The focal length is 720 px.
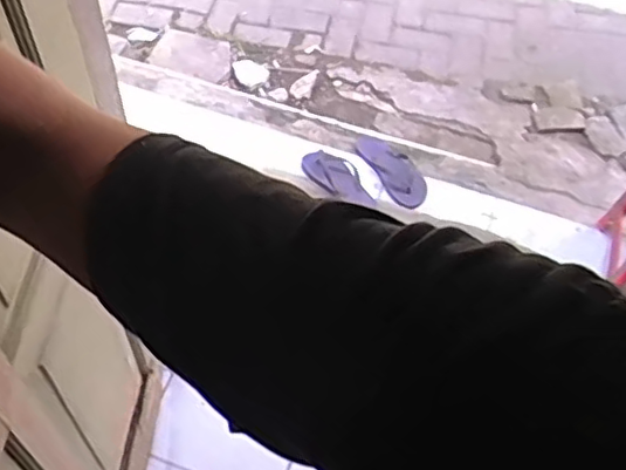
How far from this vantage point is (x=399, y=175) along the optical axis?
1.793m

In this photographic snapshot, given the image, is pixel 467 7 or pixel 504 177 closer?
pixel 504 177

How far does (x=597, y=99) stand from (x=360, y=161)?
765mm

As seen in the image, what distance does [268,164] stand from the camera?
2.035 meters

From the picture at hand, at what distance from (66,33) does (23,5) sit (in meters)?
0.124

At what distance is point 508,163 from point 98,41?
121.3 cm

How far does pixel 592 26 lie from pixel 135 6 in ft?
4.515

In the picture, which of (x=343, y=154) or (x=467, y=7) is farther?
(x=467, y=7)

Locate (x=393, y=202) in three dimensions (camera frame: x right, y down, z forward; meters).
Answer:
(0.199, -0.081, 1.766)

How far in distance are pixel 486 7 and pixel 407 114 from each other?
1.670 ft

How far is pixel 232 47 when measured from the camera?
2.153 metres

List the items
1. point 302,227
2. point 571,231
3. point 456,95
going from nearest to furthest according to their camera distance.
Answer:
1. point 302,227
2. point 571,231
3. point 456,95

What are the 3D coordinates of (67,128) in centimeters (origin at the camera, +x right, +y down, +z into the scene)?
(-9.8, -4.3, 28.4)

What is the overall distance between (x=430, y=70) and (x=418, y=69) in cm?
3.4

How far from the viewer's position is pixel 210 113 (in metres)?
2.007

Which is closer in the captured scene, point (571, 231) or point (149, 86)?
point (571, 231)

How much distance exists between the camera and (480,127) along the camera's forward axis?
6.425ft

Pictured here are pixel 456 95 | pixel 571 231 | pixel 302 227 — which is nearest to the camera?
pixel 302 227

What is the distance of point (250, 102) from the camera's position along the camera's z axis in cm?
199.4

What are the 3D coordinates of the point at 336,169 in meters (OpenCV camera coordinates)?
(0.058, -0.164, 1.782)

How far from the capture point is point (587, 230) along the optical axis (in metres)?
1.731

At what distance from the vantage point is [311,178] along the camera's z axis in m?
1.782

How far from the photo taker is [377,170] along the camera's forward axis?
5.947 ft
